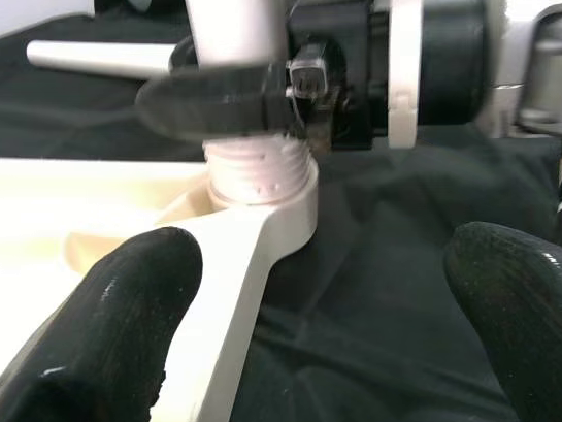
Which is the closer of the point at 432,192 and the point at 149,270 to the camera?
the point at 149,270

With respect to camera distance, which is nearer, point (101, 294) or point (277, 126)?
point (101, 294)

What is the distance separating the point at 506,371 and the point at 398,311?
0.369 ft

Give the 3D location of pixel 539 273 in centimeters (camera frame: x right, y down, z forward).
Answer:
(4.4, 1.1, 6.8)

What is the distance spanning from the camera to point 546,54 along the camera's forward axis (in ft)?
0.417

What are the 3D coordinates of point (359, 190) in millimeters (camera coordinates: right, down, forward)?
(48, -13, 256)

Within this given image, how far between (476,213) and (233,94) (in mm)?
164

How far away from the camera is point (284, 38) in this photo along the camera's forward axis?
0.484ft

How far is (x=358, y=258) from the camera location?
21.7cm

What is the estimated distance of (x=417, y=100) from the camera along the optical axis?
145mm

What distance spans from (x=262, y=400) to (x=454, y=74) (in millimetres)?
140

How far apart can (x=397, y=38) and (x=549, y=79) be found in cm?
5.0

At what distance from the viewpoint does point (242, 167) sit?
177mm

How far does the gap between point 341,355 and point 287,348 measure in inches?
0.94

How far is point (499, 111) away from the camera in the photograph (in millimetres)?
146

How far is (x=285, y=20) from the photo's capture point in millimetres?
148

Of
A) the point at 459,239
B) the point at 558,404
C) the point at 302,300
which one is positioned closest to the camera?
the point at 558,404

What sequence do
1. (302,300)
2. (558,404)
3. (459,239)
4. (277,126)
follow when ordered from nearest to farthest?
(558,404)
(459,239)
(277,126)
(302,300)

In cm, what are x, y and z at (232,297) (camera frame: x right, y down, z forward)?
(-1.8, 3.3, 15.6)

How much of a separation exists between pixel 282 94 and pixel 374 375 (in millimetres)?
115

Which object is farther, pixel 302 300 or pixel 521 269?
pixel 302 300

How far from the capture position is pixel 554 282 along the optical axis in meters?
0.066

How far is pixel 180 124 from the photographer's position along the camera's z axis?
14.9cm
